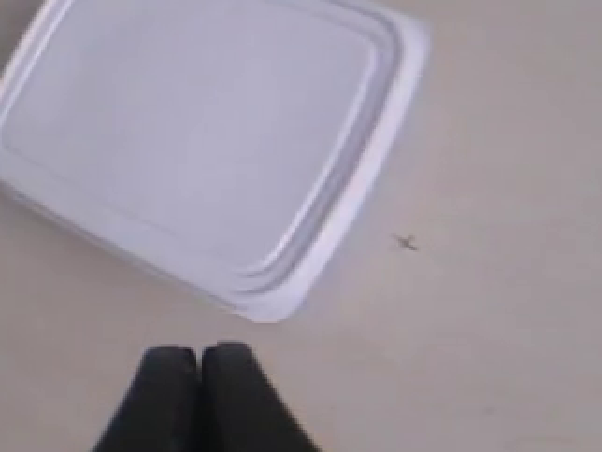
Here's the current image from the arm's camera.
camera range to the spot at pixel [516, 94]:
40.0 cm
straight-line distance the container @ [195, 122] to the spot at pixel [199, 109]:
0.6 cm
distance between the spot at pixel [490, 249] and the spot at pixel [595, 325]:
4.7 cm
